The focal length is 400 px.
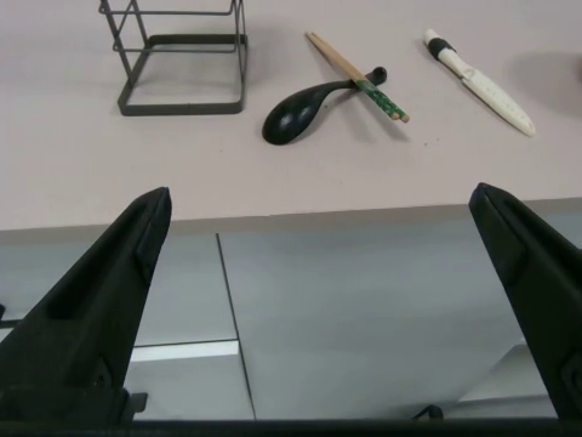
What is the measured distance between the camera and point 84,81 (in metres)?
0.407

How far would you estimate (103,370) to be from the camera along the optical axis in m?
0.082

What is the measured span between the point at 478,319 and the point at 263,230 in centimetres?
33.2

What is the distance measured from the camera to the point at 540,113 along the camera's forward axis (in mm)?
379

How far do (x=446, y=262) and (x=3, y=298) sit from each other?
40.7cm

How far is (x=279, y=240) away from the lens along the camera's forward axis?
314 millimetres

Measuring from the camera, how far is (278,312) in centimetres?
40.3

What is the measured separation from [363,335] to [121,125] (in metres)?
0.341

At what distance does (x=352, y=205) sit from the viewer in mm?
284

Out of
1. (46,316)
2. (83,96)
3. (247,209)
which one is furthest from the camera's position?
(83,96)

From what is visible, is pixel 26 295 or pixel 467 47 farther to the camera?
pixel 467 47

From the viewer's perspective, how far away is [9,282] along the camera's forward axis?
0.339 meters

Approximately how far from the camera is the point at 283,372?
20.56 inches

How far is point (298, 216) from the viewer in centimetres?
27.9

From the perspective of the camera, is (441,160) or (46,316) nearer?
(46,316)

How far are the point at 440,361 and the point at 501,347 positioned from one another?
0.291 ft

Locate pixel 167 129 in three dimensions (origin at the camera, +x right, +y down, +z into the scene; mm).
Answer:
(-108, -78, 350)

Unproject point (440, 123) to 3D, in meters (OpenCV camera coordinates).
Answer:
(0.138, -0.088, 0.363)

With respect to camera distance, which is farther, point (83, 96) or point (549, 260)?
point (83, 96)

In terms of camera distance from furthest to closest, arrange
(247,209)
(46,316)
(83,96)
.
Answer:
(83,96)
(247,209)
(46,316)

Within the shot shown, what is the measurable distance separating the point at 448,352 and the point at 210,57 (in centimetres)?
48.8

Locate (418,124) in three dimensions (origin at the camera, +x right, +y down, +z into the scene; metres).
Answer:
(0.117, -0.086, 0.361)

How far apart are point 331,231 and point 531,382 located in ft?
2.577
